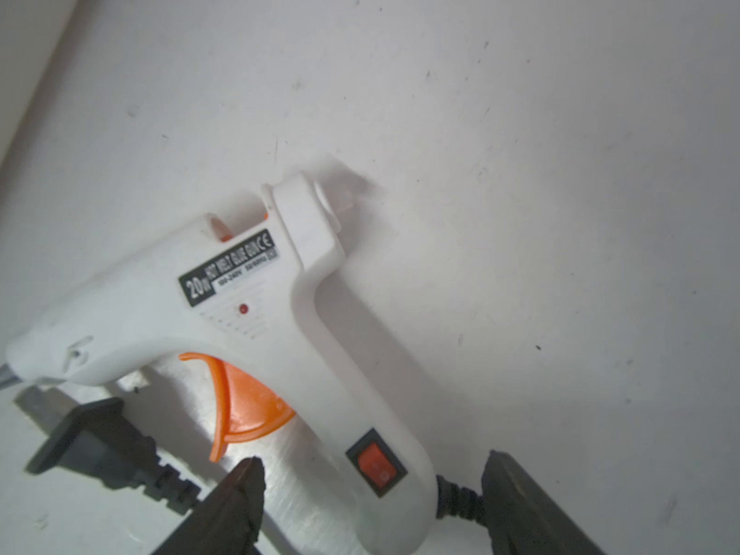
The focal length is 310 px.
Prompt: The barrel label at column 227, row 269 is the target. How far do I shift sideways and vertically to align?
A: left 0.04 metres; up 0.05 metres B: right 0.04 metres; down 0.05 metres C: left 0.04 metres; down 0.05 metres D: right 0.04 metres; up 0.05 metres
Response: A: left 0.04 metres; up 0.05 metres

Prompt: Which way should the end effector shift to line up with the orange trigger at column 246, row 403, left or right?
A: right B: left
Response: B: left

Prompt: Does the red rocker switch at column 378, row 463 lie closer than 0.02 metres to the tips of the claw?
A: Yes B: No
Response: A: Yes

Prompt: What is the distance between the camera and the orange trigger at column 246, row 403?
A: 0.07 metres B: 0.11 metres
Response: B: 0.11 metres

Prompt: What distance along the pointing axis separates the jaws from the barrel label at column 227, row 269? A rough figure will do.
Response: 0.02 metres

